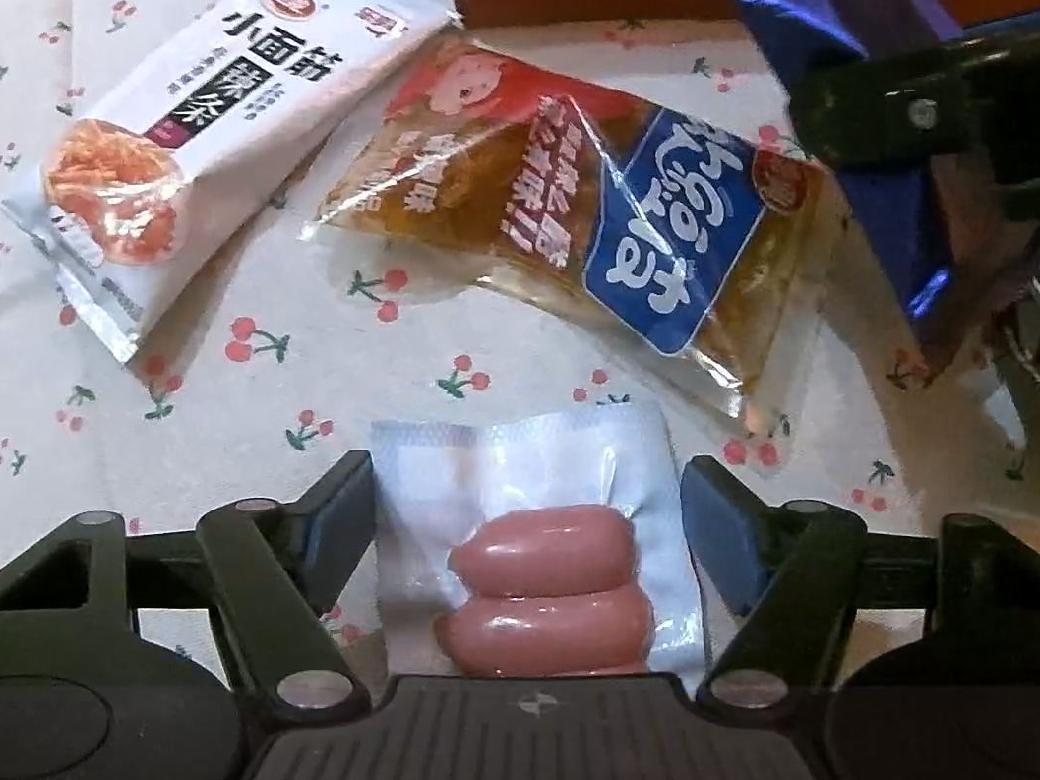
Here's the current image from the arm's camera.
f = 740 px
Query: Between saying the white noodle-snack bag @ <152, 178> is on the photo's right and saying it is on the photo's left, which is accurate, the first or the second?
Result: the second
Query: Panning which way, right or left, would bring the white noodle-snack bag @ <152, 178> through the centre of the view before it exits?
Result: left
